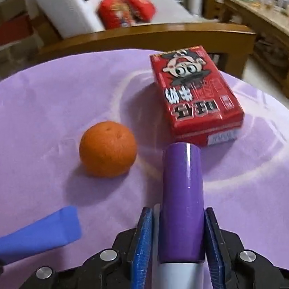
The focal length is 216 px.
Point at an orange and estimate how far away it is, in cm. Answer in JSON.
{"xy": [108, 154], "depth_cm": 13.4}
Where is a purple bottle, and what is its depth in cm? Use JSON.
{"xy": [182, 201], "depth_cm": 11.6}
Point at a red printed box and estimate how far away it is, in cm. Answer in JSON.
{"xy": [194, 93], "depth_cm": 15.7}
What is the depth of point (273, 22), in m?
1.235
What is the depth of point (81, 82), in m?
0.209
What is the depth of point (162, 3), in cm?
162.1
